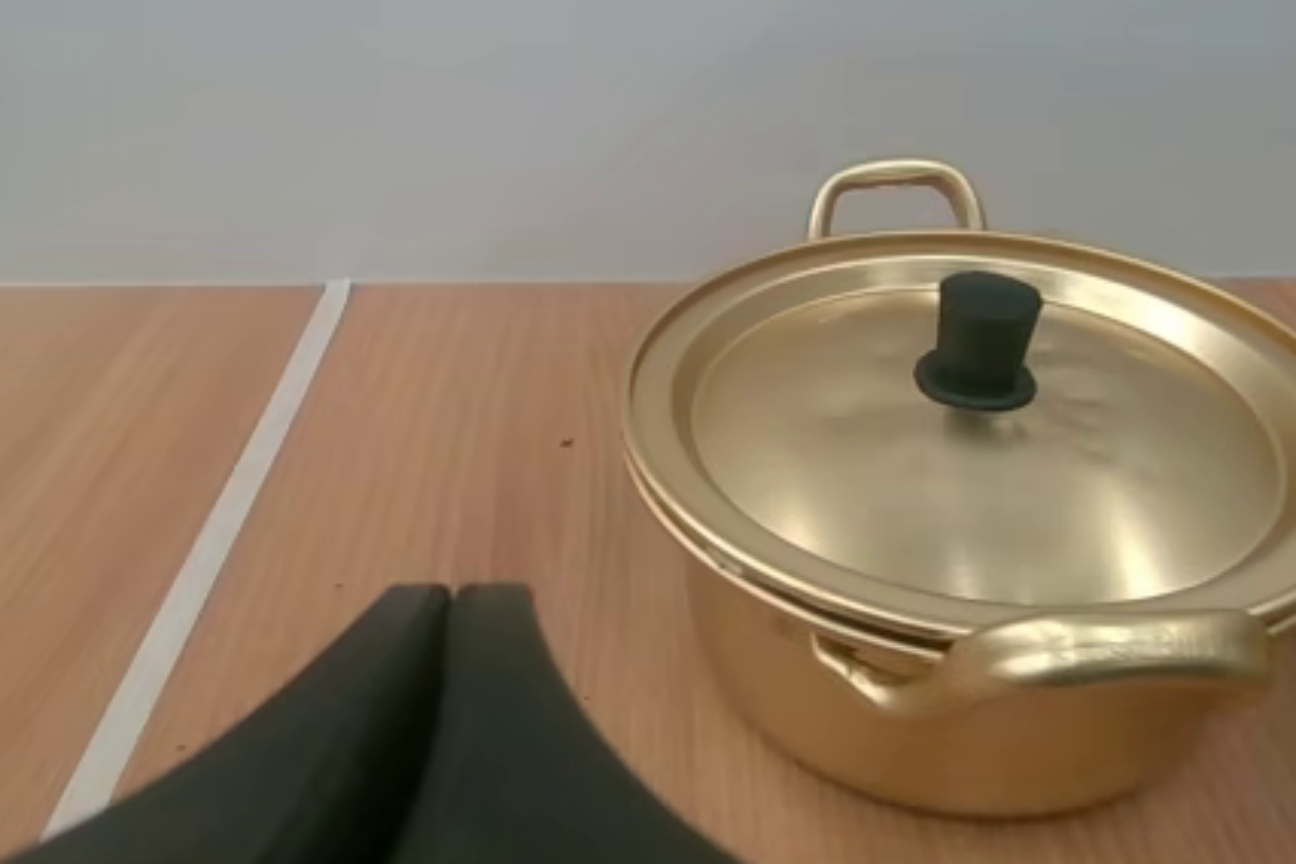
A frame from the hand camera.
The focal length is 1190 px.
**What's the actual width across the black knob near <978, 336>, in cm? Round it. Answer in a sentence.**
From the image, the width of the black knob near <978, 336> is estimated at 2 centimetres.

**Length of the black knob near <978, 336>, in cm? Round it. Answer in a sentence.**
Lengthwise, the black knob near <978, 336> comes in at around 3 centimetres.

**What distance separates the black knob near <978, 336> from the camera, in cm? Round it. Answer in a sentence.**
The picture puts the black knob near <978, 336> at a depth of 26 centimetres.

